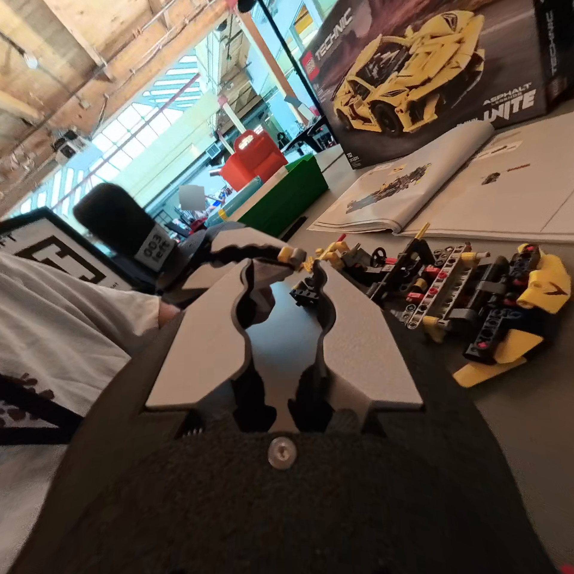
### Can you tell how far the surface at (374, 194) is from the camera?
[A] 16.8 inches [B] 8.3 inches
[A] 16.8 inches

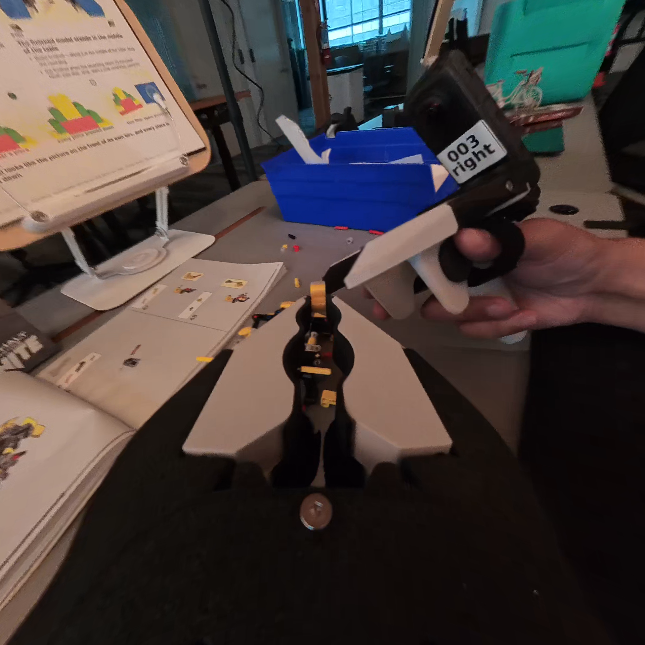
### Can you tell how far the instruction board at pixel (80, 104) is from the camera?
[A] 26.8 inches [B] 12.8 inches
[B] 12.8 inches

